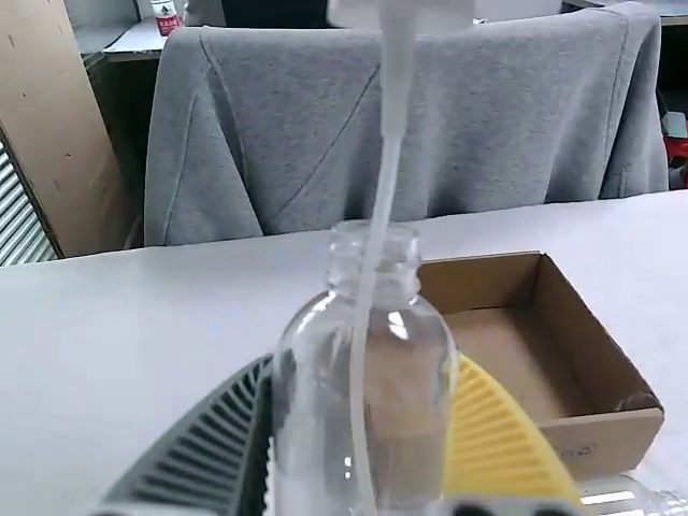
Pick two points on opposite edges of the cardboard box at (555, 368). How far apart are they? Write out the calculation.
Physical size ≈ 18.4 cm
Opposite edges: (470, 258), (632, 468)
Size in pixels = √((632 − 470)² + (468 − 258)²) = 265 px
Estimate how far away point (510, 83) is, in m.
0.53
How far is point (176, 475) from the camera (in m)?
0.08
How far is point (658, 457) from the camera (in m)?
0.32
